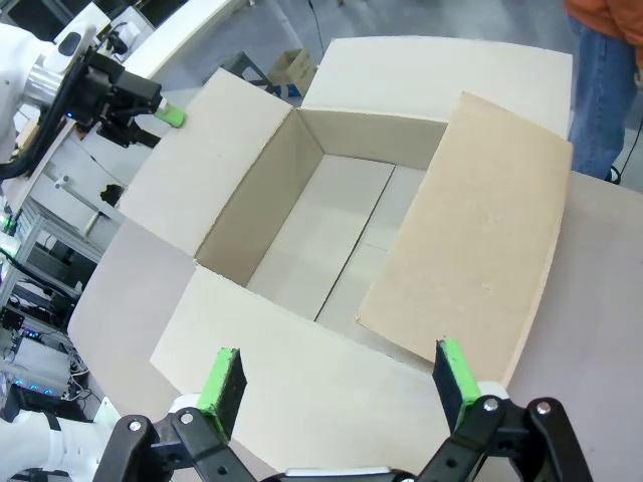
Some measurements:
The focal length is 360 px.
Input: What's the straight distance from the surface at (x=415, y=464) over to the surface at (x=181, y=374)?
Output: about 10.0 inches
Input: Tell me how far into the scene the surface at (x=139, y=460) sits, measured from the camera.
Output: about 3.1 inches
Input: the depth at the surface at (x=559, y=193)?
Output: about 10.2 inches
Input: Farther one, the surface at (x=365, y=125) or the surface at (x=607, y=298)?
Output: the surface at (x=365, y=125)
